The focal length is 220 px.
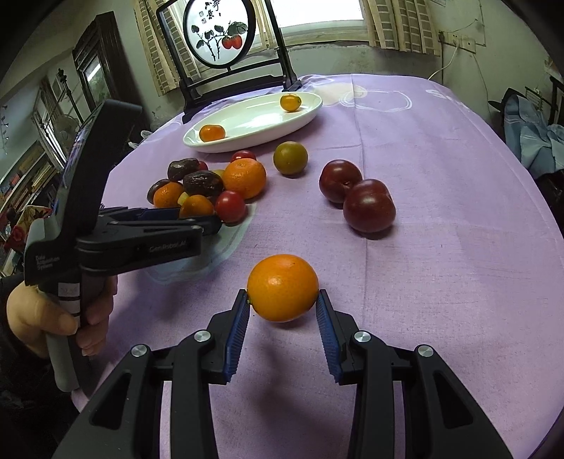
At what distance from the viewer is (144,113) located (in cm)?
127.5

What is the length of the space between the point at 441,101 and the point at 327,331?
0.514 m

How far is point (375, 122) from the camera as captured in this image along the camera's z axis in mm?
278

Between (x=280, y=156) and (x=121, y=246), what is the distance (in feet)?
0.584

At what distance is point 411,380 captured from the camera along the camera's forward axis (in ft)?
0.185

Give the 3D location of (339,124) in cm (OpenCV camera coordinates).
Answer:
(9.0, -18.3, 29.9)

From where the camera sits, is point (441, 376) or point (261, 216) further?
point (261, 216)

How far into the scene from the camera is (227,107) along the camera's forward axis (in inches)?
16.44

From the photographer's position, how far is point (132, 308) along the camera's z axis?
167 millimetres

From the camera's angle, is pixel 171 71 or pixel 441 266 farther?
pixel 171 71

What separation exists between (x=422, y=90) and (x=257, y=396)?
0.617 meters

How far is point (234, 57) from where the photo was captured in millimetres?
427

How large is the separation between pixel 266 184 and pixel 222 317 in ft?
0.576

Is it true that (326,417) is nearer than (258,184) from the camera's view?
Yes

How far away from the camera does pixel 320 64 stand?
0.851m

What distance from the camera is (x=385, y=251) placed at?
14.8 cm

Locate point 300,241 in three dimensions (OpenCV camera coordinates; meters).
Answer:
(0.014, 0.001, 0.174)

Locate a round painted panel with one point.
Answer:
[218, 35]
